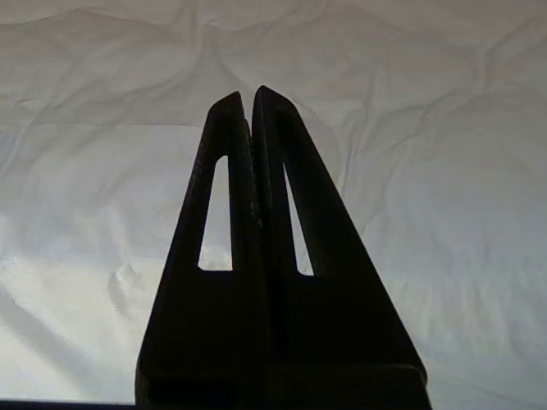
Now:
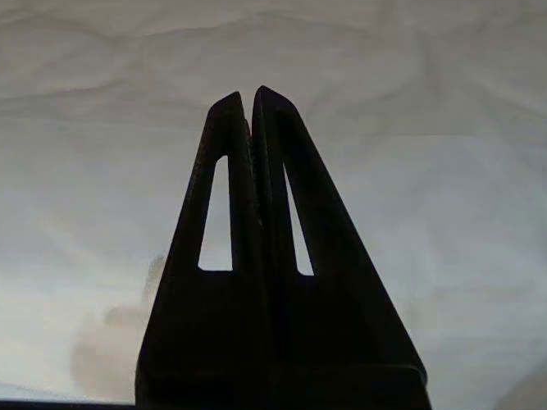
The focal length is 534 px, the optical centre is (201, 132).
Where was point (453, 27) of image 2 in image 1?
[246, 25]
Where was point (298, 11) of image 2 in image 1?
[109, 8]
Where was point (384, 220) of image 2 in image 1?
[89, 203]
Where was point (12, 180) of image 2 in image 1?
out of view
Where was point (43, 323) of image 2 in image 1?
out of view
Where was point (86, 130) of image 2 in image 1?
out of view
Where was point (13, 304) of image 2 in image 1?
out of view
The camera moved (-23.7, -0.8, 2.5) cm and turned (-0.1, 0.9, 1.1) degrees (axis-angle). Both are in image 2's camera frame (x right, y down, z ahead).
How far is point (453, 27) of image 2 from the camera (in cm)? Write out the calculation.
Same point in image 1: (246, 25)
Lens distortion: small
Corrected for the turn = (246, 25) rotated by (0.1, -0.9, -1.1) degrees = (236, 23)
Disparity in x = 236 - 453 = -217 px
Pixels from centre = 236 - 201 = 35 px
Depth = (focal length * move right - pixels from centre * move ahead) / disparity = (534 * (-23.7) - 35 * 2.5) / (-217) = (-12655.8 - 87.5) / (-217) = -12743.3 / (-217) = 58.7 cm
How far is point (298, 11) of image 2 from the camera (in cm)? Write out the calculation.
Same point in image 1: (109, 8)
Lens distortion: small
Corrected for the turn = (109, 8) rotated by (0.1, -0.9, -1.1) degrees = (98, 9)
Disparity in x = 98 - 298 = -200 px
Pixels from centre = 98 - 201 = -103 px
Depth = (focal length * move right - pixels from centre * move ahead) / disparity = (534 * (-23.7) - (-103) * 2.5) / (-200) = (-12655.8 - (-257.5)) / (-200) = -12398.3 / (-200) = 62.0 cm
